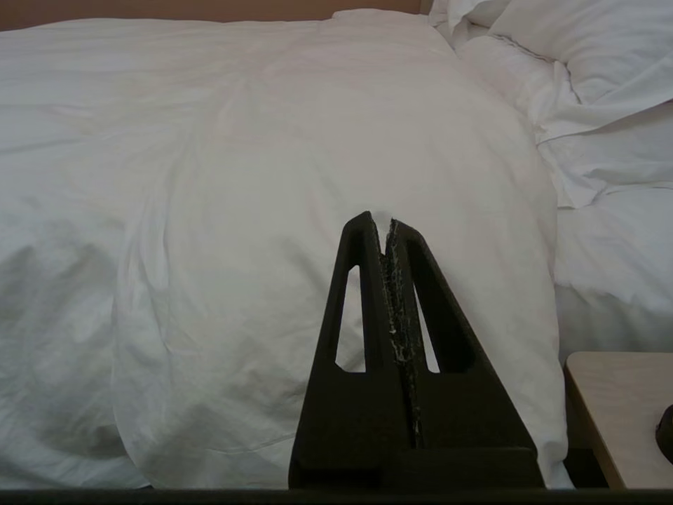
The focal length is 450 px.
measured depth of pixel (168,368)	0.37 metres
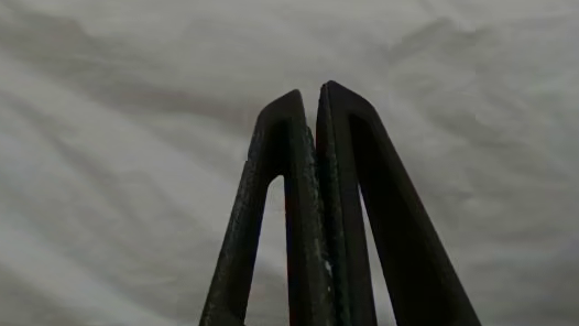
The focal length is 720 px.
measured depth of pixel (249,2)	0.56 metres
